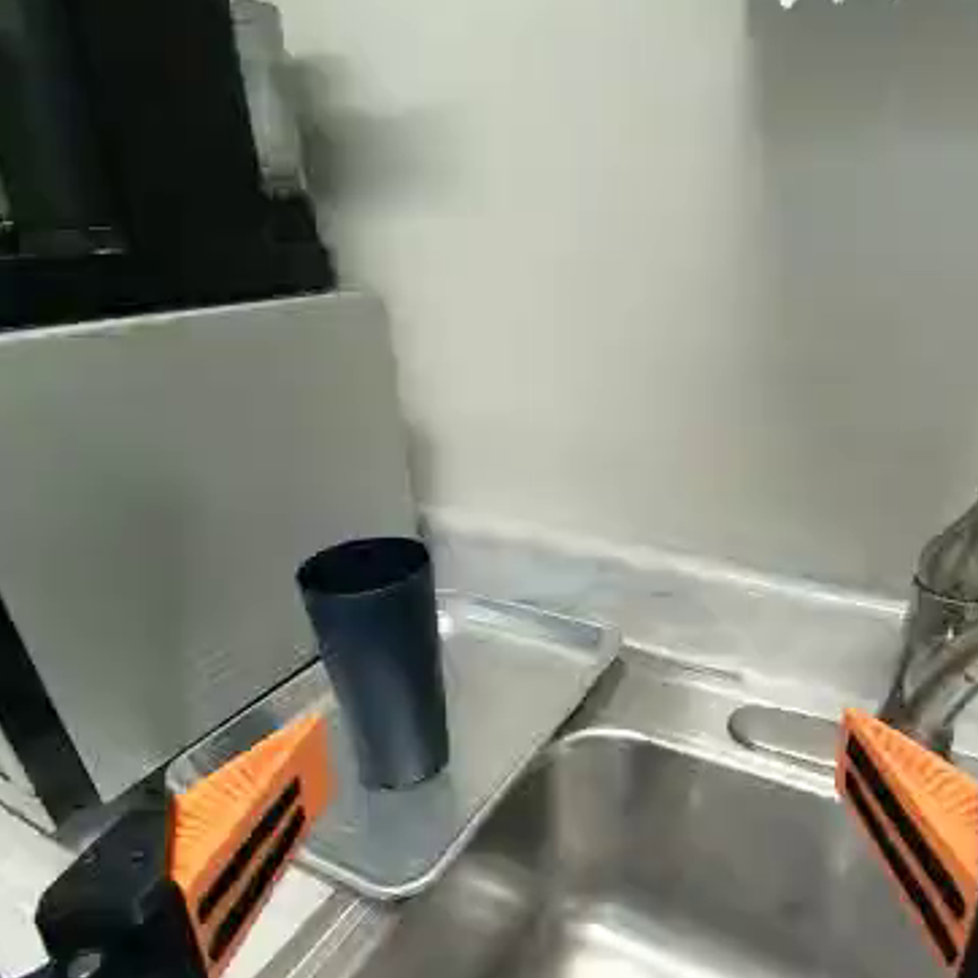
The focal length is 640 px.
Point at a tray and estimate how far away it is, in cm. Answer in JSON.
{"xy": [506, 698], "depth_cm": 56.2}
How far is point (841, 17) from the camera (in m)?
0.397
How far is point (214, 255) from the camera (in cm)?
44.1
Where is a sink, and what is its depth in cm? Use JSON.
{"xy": [622, 922], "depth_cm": 56.4}
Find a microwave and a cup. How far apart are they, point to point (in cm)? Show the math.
Microwave: pixel (152, 517), depth ≈ 41.3 cm
Cup: pixel (382, 665), depth ≈ 41.7 cm
Gap in the image plane ≈ 17.6 cm
Depth gap = 41.7 - 41.3 = 0.4 cm
Distance = √(gap in the image plane² + depth gap²) = √(17.6² + 0.4²) = 17.6 cm
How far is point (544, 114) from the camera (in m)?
0.498
